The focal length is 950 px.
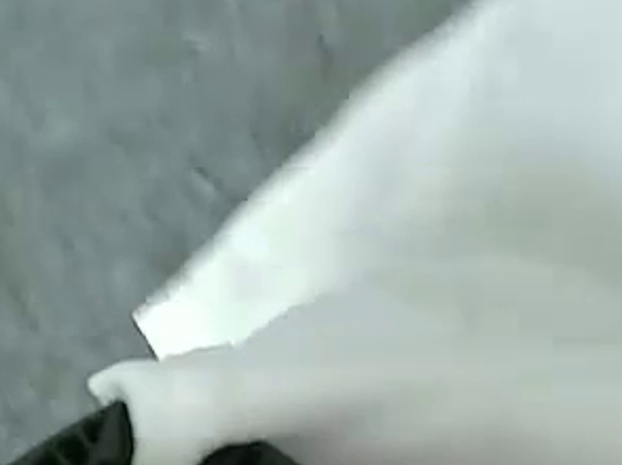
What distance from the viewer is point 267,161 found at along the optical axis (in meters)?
0.319

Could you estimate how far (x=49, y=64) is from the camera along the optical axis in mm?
344

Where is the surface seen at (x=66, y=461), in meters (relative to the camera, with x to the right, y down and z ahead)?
(-0.030, 0.029, 0.116)

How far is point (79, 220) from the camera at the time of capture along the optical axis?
0.320 meters

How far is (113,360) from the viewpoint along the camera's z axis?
11.91 inches

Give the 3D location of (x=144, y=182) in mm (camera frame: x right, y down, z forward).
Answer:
(-56, -17, 322)

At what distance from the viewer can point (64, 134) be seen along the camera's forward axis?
33.3 centimetres

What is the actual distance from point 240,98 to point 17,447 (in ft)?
0.452

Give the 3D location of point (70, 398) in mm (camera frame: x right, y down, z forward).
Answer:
(-77, 53, 300)

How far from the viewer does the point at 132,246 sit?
315 millimetres

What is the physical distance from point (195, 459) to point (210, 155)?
20.5cm

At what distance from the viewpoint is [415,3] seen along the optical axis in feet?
1.087

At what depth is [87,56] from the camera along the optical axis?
1.124 feet

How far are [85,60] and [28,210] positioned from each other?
0.196 feet

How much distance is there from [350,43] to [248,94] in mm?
38

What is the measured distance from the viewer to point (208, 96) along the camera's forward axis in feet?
1.083
